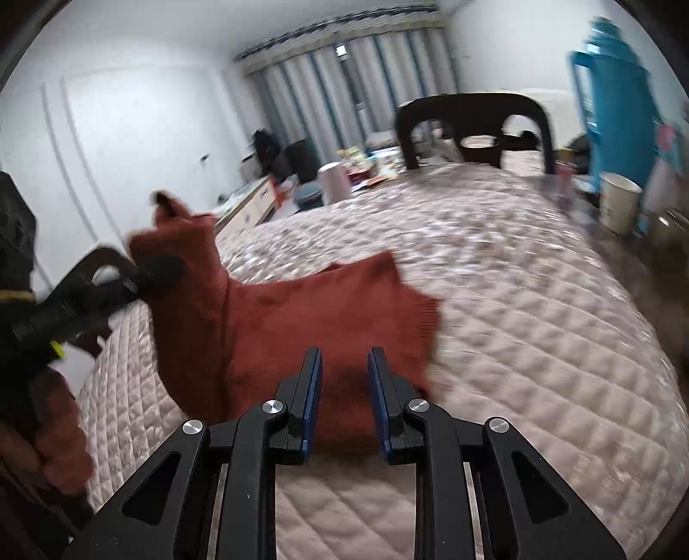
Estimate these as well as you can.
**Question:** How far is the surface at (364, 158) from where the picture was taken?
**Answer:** Around 61.8 in.

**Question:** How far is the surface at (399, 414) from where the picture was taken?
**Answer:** Around 3.0 in.

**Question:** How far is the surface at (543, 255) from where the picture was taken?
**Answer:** Around 9.2 in.

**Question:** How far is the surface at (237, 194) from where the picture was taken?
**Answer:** Around 99.5 in.

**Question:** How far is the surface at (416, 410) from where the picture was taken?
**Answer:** Around 3.0 in.

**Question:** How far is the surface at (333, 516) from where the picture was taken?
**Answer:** Around 4.9 in.

